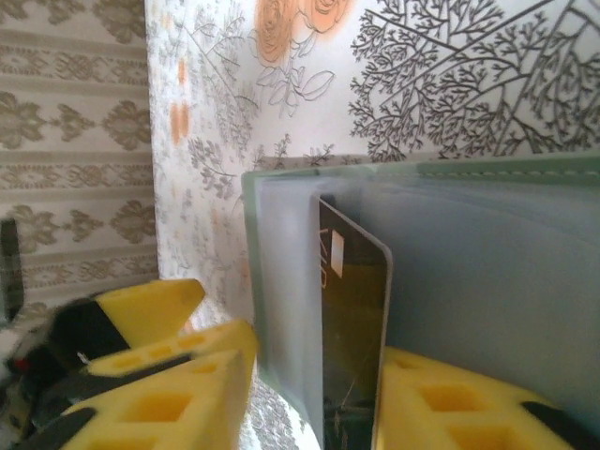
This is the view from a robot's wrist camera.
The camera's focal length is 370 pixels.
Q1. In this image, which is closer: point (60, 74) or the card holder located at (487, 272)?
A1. the card holder located at (487, 272)

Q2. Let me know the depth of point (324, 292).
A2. approximately 99 mm

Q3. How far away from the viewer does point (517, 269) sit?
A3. approximately 68 mm

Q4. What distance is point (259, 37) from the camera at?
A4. approximately 168 mm

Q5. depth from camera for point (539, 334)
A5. approximately 65 mm

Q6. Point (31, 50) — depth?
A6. approximately 441 mm

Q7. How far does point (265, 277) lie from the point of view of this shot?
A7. approximately 178 mm

